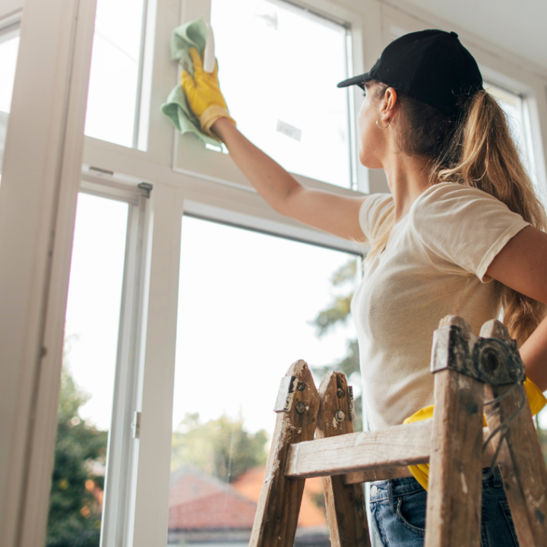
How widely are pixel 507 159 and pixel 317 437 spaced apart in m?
0.52

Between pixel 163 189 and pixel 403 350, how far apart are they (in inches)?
26.8

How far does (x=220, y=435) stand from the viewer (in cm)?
142

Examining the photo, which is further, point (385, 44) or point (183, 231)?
point (385, 44)

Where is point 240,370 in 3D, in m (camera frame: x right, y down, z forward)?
(-0.07, 0.21, 1.49)

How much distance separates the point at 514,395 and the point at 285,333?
91 centimetres

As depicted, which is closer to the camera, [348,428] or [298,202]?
[348,428]

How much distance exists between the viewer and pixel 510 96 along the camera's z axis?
2359 millimetres

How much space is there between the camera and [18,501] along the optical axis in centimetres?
70

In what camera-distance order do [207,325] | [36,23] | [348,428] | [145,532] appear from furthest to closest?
[207,325], [145,532], [348,428], [36,23]

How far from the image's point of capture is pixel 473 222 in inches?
34.5

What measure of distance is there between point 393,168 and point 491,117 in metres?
0.19

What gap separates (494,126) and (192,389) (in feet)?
2.61

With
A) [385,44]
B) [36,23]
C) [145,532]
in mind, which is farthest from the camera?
[385,44]

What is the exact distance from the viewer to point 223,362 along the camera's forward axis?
1.48m

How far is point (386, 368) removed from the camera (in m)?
0.99

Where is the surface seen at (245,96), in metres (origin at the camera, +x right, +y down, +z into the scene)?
(-0.07, -0.46, 1.70)

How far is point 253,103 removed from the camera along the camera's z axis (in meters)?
1.71

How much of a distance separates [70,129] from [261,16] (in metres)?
1.13

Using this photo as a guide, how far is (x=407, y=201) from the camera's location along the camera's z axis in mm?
1159

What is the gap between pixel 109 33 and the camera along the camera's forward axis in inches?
59.2

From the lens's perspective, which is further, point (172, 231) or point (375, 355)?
point (172, 231)

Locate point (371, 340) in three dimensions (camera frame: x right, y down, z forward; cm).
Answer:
(15, 10, 102)
